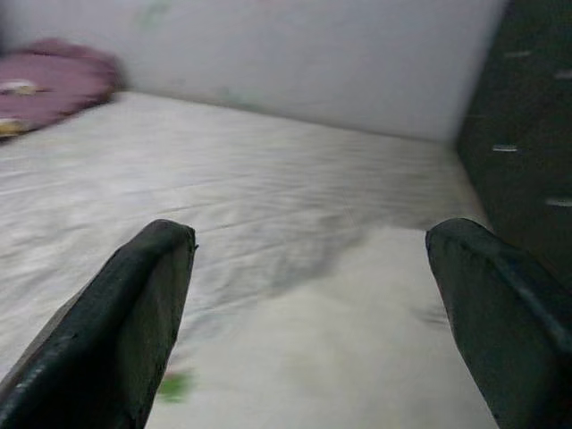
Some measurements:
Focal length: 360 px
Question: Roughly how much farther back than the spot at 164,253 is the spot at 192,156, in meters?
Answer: 0.894

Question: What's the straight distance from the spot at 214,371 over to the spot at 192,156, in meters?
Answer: 0.729

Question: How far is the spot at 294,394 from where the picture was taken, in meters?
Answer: 0.293

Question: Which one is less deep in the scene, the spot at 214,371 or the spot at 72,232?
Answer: spot at 214,371

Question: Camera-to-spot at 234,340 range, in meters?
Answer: 0.364

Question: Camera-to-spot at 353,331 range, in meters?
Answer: 0.349

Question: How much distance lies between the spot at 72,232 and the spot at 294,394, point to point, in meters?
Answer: 0.562

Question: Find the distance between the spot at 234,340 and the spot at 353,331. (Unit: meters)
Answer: 0.117

